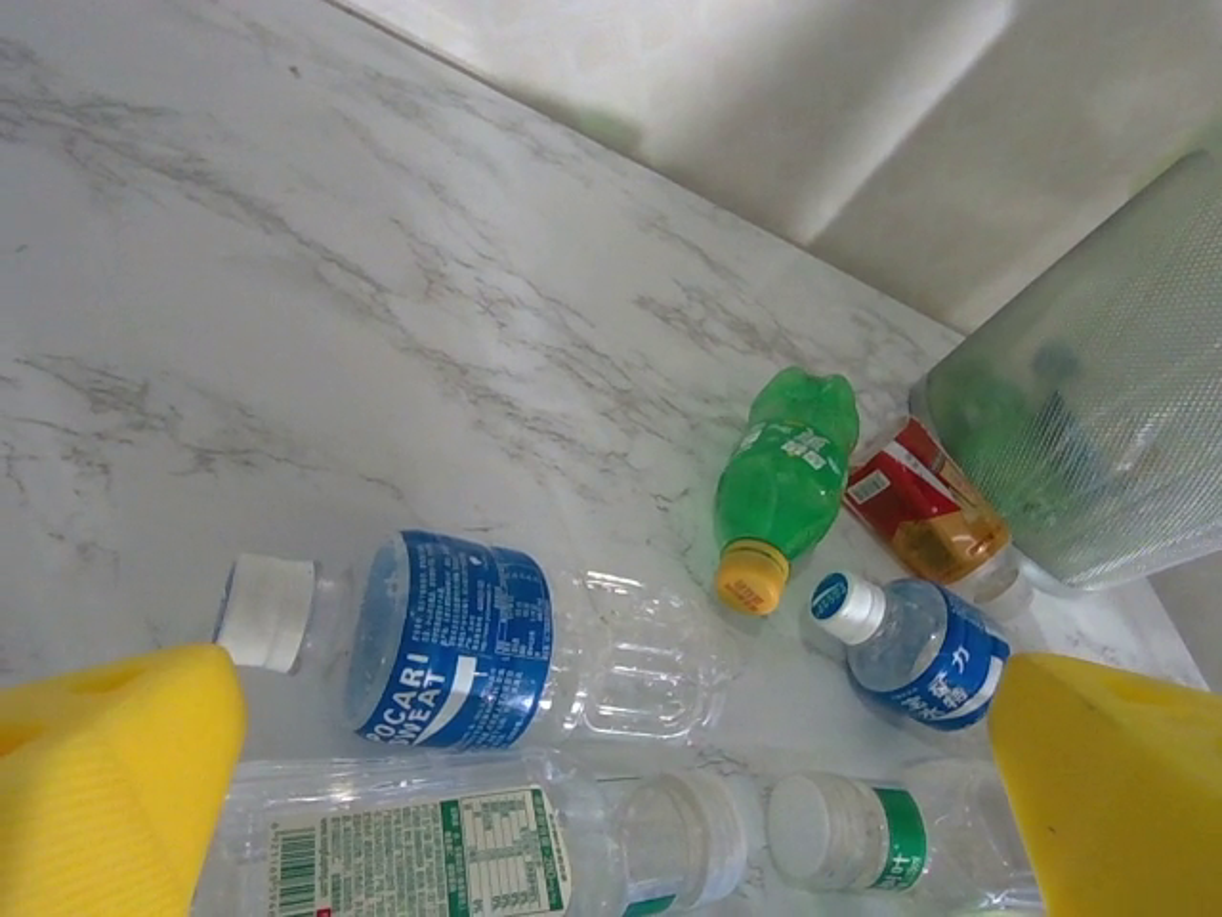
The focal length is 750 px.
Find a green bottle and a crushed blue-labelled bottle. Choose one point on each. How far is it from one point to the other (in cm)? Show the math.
Green bottle: at (787, 472), depth ≈ 35.5 cm
Crushed blue-labelled bottle: at (472, 648), depth ≈ 20.8 cm
Difference across the image ≈ 13.1 cm
Depth difference = 35.5 - 20.8 = 14.7 cm
Straight-line distance = √(difference across the image² + depth difference²) = √(13.1² + 14.7²) = 19.7 cm
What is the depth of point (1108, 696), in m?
0.078
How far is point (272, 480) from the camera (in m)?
0.270
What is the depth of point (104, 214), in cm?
29.3
